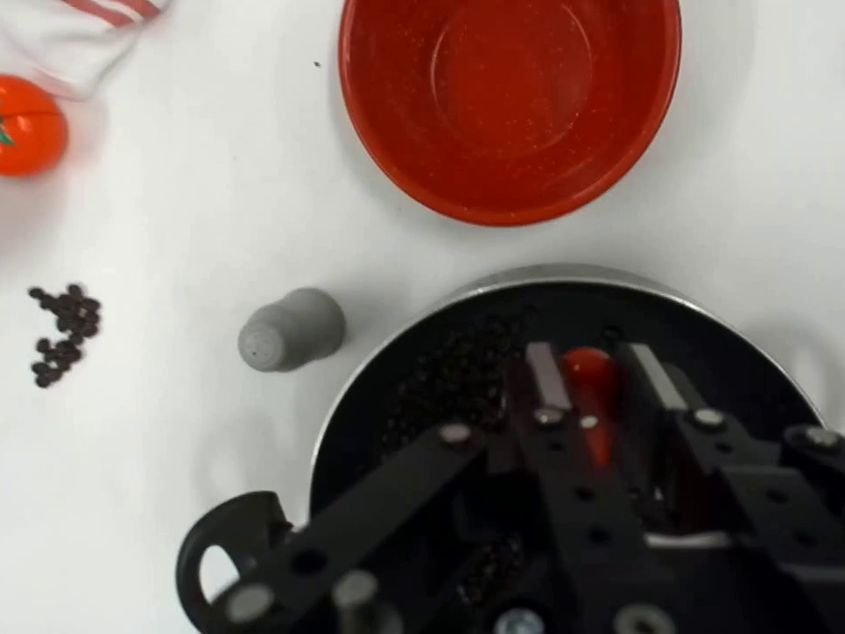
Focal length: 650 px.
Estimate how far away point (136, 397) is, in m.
0.438
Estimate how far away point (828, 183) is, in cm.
34.9
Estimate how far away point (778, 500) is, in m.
0.098
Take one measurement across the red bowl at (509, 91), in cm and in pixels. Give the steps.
True size ≈ 15.0 cm
Edges: (349, 112), (664, 112)
Size in the image = 664 − 349 = 315 px
